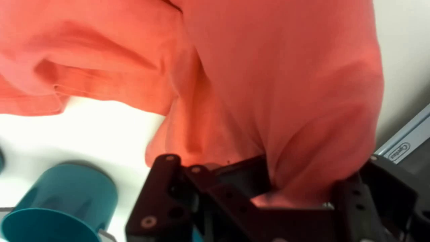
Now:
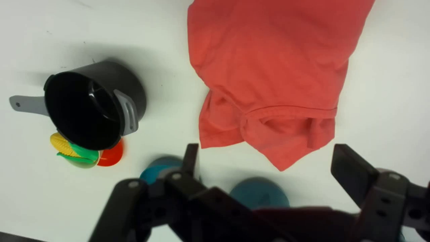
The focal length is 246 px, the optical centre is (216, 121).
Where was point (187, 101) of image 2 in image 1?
out of view
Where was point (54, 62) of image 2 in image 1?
out of view
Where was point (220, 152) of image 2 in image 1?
[27, 121]
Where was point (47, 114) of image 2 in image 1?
out of view
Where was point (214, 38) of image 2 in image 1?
out of view
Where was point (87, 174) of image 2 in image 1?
out of view
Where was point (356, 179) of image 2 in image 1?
on the gripper
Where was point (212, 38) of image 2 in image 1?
out of view
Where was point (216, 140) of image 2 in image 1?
[13, 104]
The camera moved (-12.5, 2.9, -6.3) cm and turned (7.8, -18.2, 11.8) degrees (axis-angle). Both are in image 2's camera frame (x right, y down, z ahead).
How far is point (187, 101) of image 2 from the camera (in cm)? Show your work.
In image 1: out of view, so can't triangulate
Depth ≈ 38.6 cm
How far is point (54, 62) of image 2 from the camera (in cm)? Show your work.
In image 1: out of view, so can't triangulate
Depth ≈ 39.6 cm
